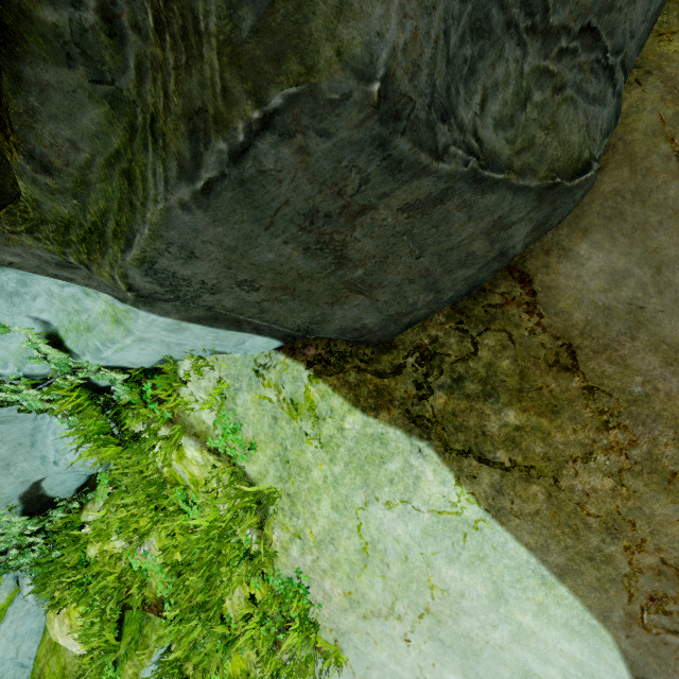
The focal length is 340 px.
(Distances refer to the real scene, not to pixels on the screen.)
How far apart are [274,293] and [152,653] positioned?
6.12 m

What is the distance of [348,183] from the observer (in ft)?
4.86

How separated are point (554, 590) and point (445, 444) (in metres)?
1.41

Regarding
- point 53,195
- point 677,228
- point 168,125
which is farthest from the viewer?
point 677,228

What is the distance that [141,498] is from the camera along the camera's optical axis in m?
4.87

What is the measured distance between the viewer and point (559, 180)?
75.6 inches

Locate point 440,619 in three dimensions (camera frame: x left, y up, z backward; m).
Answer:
(-0.92, -2.53, -3.07)

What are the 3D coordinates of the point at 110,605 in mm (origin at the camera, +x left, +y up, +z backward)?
(3672, -4269, -5453)

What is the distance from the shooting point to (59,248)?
1919 millimetres

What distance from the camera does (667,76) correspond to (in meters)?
2.60

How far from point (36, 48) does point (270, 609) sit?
5006 mm

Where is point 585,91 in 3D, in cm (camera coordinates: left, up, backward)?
(-142, 143, -196)

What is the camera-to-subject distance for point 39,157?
150 centimetres

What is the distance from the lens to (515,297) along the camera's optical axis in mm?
2902

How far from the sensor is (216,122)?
116cm

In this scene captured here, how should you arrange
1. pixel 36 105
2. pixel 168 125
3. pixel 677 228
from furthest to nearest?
pixel 677 228 > pixel 36 105 > pixel 168 125

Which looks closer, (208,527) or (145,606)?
(208,527)

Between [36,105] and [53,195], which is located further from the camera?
[53,195]

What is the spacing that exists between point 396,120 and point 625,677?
160 inches

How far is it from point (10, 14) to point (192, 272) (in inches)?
41.6

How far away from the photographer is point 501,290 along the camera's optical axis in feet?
9.66

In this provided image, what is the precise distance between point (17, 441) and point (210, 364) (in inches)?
134

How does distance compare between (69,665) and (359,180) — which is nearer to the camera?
(359,180)
